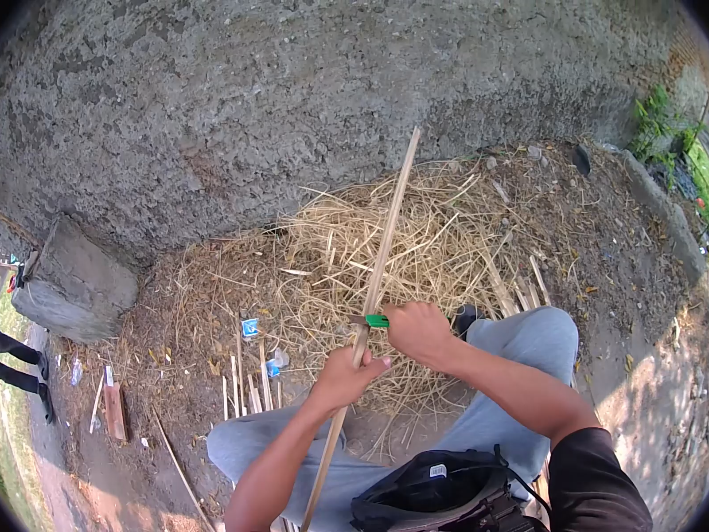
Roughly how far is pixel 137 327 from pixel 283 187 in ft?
2.909

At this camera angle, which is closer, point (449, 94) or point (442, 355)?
point (442, 355)

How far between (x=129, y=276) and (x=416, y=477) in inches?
52.74

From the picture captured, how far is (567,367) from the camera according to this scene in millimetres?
306

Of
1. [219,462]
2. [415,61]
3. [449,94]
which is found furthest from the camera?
[449,94]

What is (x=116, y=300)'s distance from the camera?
0.841 metres

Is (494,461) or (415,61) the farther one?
(415,61)

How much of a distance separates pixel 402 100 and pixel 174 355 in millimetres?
1265

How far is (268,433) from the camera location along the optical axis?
1.211 ft

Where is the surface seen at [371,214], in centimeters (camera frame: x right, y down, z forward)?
(5.6, -17.2, 90.6)

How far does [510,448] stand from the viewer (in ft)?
1.016

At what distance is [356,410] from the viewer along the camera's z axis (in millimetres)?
751

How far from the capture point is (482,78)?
29.22 inches

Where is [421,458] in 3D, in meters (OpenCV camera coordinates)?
(0.097, 0.280, 0.316)

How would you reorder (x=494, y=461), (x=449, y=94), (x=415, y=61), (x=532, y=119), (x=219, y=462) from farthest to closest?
1. (x=532, y=119)
2. (x=449, y=94)
3. (x=415, y=61)
4. (x=219, y=462)
5. (x=494, y=461)

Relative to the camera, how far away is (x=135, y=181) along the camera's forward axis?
67.7 centimetres

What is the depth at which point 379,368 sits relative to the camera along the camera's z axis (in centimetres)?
36.7

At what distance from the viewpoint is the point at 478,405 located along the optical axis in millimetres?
381

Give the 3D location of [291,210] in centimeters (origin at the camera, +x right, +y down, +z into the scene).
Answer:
(-25.2, -22.0, 105.9)

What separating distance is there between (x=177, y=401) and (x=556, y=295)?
149.0 cm

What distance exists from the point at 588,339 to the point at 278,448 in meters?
1.020

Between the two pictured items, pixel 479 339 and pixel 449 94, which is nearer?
pixel 479 339

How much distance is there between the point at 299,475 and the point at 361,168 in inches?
38.52
